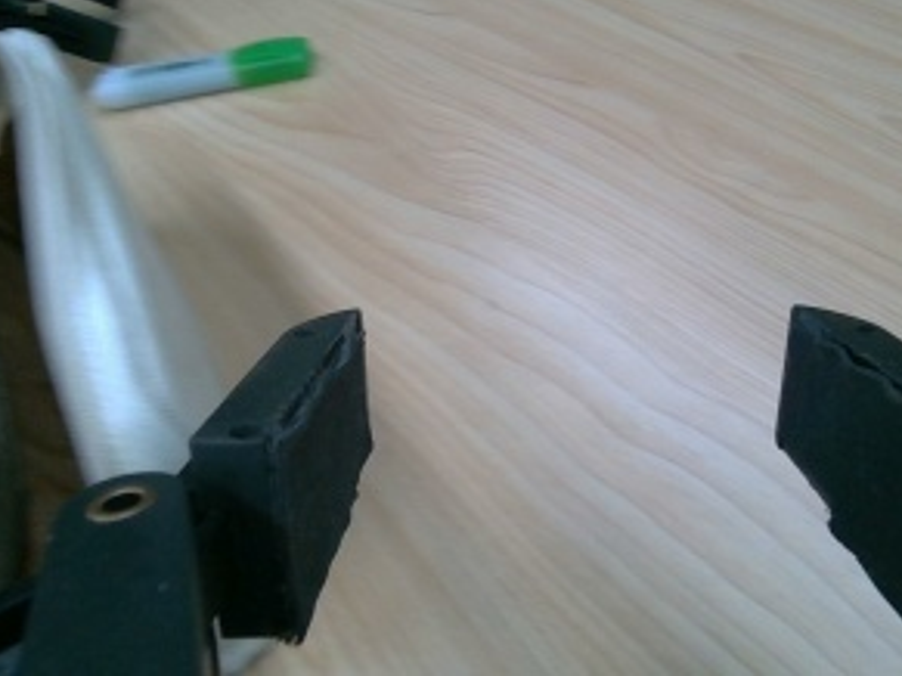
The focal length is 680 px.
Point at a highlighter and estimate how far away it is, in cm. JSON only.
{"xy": [268, 63], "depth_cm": 35.8}
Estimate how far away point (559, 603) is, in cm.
18.6
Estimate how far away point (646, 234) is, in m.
0.26
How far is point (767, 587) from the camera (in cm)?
18.1
